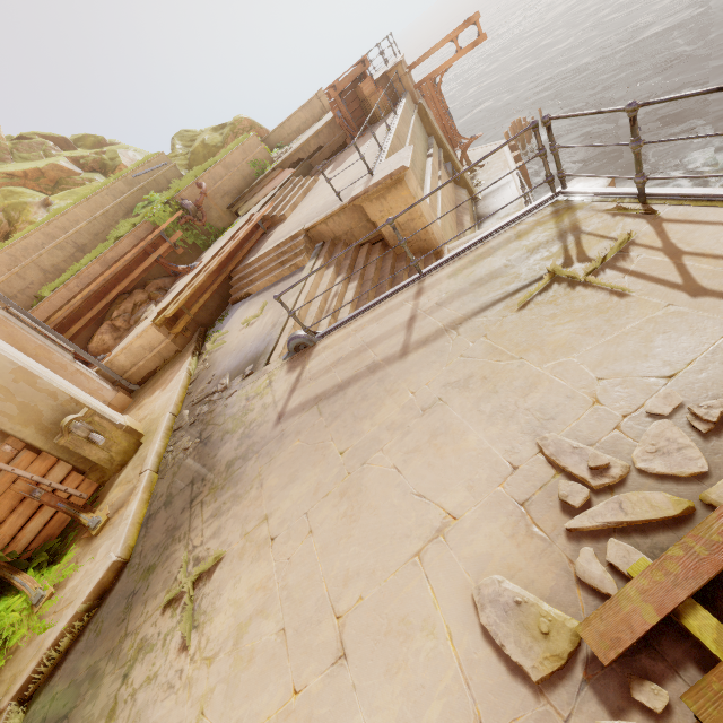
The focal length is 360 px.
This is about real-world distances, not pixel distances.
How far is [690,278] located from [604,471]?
6.22 feet

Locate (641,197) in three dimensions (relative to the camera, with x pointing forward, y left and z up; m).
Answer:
(3.85, -2.98, 1.75)

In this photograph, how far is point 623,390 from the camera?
2676mm

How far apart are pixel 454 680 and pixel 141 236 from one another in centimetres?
1409

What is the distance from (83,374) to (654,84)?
105 ft

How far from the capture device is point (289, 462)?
170 inches

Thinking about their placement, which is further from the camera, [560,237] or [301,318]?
[301,318]

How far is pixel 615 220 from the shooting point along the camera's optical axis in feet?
12.9

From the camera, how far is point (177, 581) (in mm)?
4027

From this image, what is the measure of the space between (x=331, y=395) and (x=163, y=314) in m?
6.82

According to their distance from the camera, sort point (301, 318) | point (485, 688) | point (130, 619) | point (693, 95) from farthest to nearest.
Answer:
1. point (301, 318)
2. point (130, 619)
3. point (693, 95)
4. point (485, 688)

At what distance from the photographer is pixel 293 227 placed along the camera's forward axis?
425 inches

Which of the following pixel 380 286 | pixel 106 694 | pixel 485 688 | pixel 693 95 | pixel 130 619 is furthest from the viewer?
pixel 380 286

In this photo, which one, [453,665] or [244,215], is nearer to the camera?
[453,665]

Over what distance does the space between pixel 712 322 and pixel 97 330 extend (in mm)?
12613

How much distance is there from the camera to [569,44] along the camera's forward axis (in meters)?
36.2

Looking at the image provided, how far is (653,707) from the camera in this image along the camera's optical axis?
64.2 inches

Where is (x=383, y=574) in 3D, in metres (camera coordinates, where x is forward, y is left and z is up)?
(2.77, -0.17, -1.63)

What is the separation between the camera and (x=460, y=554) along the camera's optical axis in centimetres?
255

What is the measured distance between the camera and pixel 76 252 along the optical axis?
38.1 ft

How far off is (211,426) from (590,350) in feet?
18.3

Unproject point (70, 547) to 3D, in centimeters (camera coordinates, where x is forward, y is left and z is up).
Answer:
(570, 459, -293)

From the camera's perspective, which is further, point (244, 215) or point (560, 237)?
point (244, 215)
